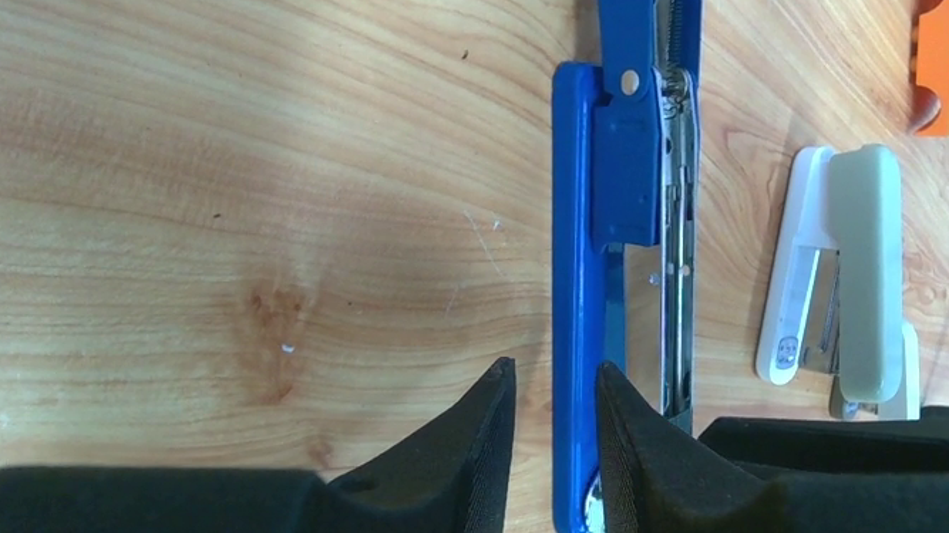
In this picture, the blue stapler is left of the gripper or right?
right
